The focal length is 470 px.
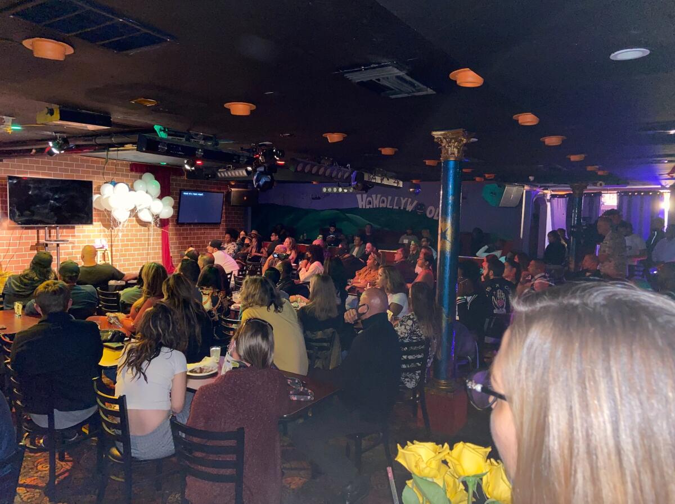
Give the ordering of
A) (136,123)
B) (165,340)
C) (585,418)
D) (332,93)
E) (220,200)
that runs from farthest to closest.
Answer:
(220,200), (136,123), (332,93), (165,340), (585,418)

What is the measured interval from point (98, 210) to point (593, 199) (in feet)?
43.4

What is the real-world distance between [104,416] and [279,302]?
1422 millimetres

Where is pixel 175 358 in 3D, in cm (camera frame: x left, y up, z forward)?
(95, -63, 273)

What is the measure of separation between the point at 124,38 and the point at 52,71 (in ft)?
3.49

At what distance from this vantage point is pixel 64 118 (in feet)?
13.8

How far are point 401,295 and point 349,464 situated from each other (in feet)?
6.81

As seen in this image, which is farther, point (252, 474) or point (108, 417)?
point (108, 417)

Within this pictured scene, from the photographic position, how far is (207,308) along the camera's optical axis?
509 centimetres

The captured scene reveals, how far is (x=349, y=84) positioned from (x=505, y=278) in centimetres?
317

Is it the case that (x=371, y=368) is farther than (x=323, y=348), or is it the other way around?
(x=323, y=348)

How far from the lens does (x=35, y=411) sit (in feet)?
9.89

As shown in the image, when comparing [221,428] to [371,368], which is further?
[371,368]

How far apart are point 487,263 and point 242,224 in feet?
31.1

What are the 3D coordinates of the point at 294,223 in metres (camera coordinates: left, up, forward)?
(1.39, 0.92, 15.02)

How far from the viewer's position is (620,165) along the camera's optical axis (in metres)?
7.82

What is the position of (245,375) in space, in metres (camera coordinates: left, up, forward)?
(0.45, -0.60, 2.27)

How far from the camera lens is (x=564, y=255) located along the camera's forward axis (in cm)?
883

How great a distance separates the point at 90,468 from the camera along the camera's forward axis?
137 inches

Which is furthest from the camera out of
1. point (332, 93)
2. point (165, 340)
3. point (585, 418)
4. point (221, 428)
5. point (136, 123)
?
point (136, 123)

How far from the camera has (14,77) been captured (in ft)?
11.3

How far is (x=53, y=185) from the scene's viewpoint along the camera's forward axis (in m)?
8.50

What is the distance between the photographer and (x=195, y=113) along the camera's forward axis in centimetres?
454
